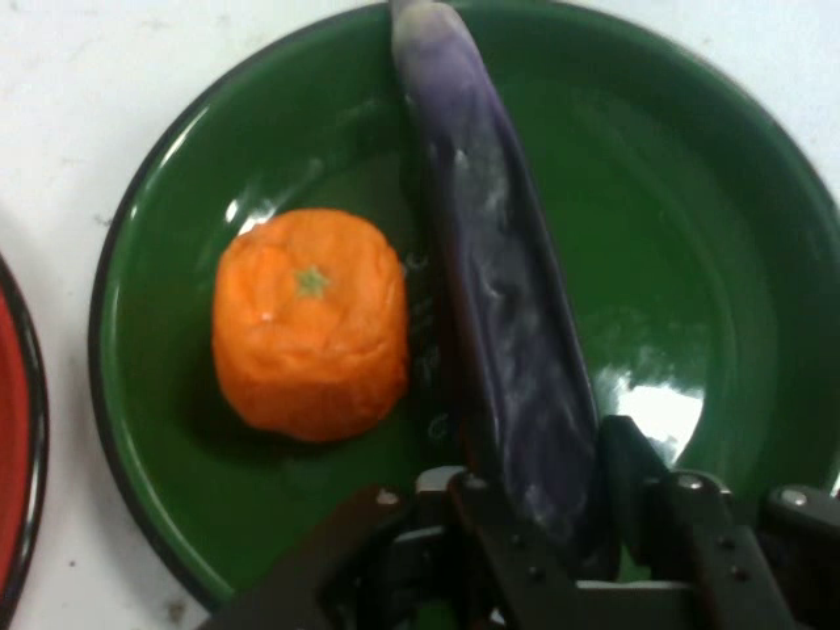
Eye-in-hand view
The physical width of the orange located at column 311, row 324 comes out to 51 millimetres.
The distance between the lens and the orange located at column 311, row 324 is 198 millimetres.
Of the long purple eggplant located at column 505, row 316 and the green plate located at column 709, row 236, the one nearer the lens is the long purple eggplant.
